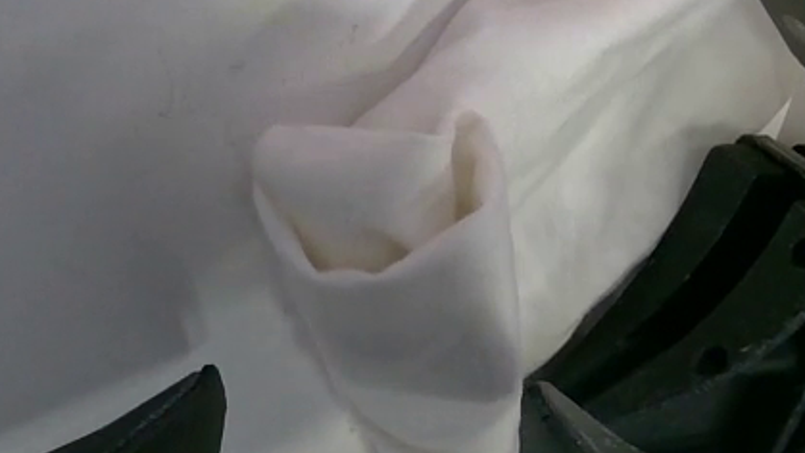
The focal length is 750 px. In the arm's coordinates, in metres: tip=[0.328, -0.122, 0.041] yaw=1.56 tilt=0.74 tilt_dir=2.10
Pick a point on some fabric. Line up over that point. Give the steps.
Fabric: at (473, 290)
Where the gripper would land: (315, 349)
Offset right in the picture ≈ 0.021 m
Offset up in the picture ≈ 0.019 m
Picture right, in the arm's axes = (cos(yaw), sin(yaw)) = (cos(1.56), sin(1.56)) = (0.011, 1.000)
Picture up, in the arm's axes = (-sin(yaw), cos(yaw)) = (-1.000, 0.011)
Move = offset right × picture right + offset up × picture up = 0.021 × (0.011, 1.000) + 0.019 × (-1.000, 0.011) = (-0.019, 0.021) m
New position = tip + move = (0.328, -0.122) + (-0.019, 0.021) = (0.309, -0.101) m
Length of the move = √((-0.019)² + 0.021²) = 0.028 m
Lined up before the move (within 0.02 m)? 0.028 ≥ 0.02, so no
